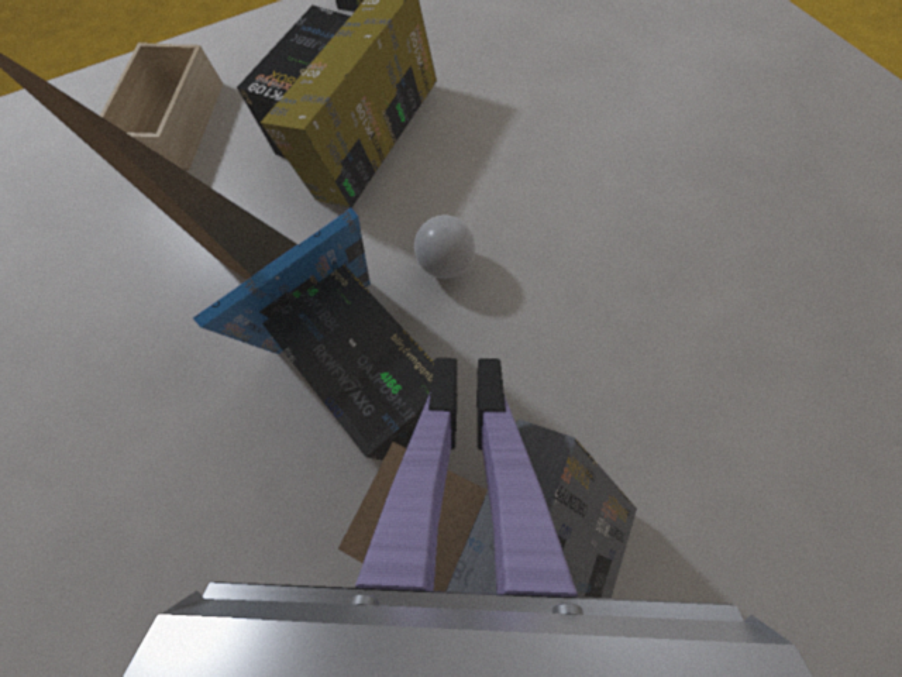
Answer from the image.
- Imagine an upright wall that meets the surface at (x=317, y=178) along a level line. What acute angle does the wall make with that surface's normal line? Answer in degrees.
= 90
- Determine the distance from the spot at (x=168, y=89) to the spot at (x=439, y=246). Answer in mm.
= 340
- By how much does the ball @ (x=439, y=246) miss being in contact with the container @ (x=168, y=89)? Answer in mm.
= 226
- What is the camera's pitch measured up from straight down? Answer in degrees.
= 20
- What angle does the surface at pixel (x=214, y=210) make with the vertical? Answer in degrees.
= 0
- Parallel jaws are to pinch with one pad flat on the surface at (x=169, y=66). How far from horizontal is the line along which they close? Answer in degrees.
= 0
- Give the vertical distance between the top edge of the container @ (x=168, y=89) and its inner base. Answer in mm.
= 32
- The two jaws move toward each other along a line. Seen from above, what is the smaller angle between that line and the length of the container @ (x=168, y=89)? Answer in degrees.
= 87
